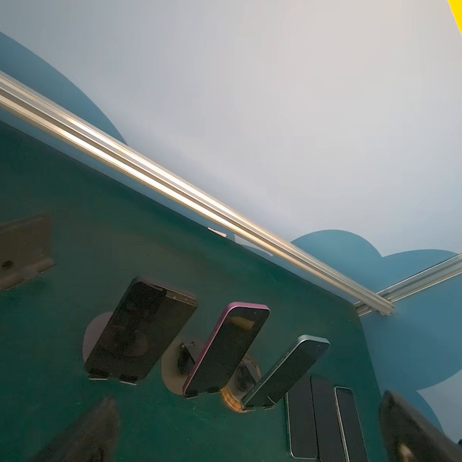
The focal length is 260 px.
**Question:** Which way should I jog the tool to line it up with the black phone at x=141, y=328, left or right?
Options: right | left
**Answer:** left

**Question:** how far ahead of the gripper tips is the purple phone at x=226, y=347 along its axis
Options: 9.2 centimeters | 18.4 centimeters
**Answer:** 18.4 centimeters

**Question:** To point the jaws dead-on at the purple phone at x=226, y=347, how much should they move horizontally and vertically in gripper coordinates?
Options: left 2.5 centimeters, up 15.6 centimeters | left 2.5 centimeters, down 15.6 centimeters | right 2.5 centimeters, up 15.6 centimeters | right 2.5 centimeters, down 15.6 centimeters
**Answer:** left 2.5 centimeters, down 15.6 centimeters

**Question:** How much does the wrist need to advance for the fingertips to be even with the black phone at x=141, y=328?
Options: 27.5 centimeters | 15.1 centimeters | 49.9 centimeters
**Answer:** 15.1 centimeters

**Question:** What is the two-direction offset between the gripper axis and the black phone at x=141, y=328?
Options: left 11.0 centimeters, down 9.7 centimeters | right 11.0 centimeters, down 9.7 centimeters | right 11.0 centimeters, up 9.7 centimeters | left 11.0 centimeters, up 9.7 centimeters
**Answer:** left 11.0 centimeters, down 9.7 centimeters

